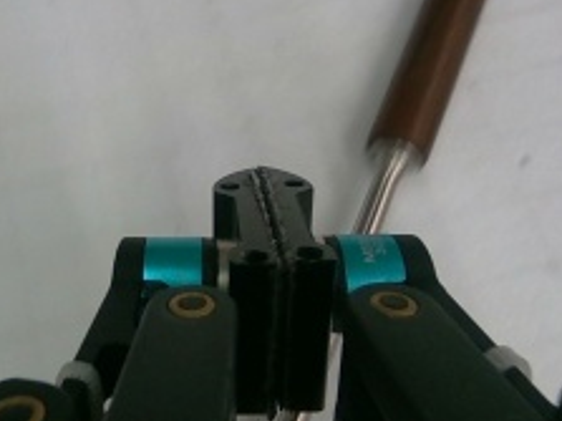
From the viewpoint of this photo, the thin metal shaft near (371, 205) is 6.2in away.
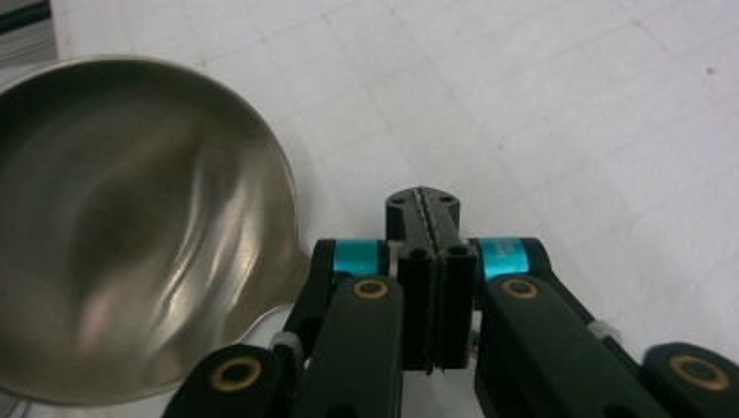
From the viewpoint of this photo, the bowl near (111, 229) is 3.8in away.
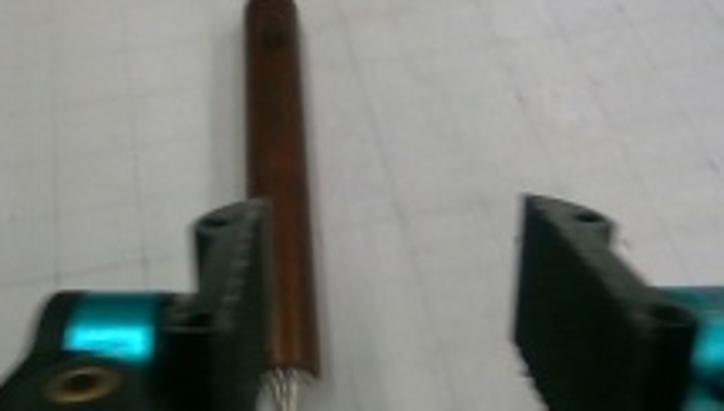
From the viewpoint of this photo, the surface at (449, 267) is 7.7in away.
